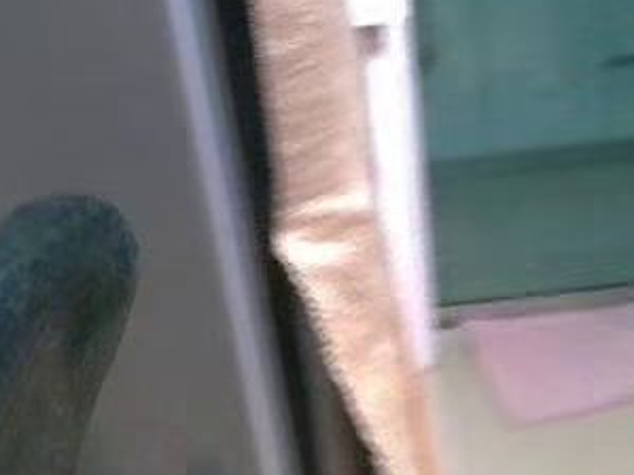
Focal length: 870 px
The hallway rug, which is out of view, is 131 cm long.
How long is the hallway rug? The hallway rug is 131 cm long.
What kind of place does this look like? Indoors, in a room
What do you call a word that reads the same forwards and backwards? A palindrome
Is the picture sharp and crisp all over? No, much of it is blurry.
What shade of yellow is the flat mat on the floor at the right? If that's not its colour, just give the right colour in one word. Pink
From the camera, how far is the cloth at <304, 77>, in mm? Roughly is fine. 265
